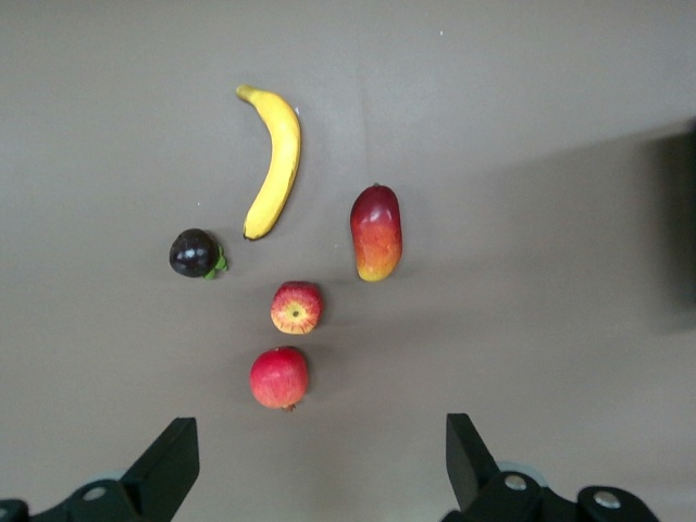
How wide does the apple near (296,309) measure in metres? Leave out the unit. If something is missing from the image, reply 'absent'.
0.065

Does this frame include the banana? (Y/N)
Y

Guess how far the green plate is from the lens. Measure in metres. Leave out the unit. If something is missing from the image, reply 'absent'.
absent

